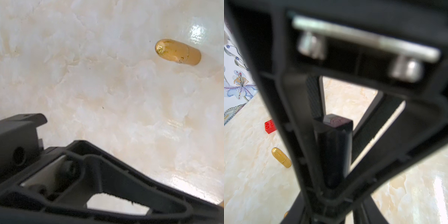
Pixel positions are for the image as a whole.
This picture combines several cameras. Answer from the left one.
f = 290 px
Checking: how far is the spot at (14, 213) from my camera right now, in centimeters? 8.8 cm.
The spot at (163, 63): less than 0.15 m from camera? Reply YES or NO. NO.
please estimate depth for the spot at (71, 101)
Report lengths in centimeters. 44.4 cm.
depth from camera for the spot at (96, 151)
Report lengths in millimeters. 136 mm.
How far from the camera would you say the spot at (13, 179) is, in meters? 0.109 m.
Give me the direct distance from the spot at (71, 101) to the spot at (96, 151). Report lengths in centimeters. 31.3 cm.
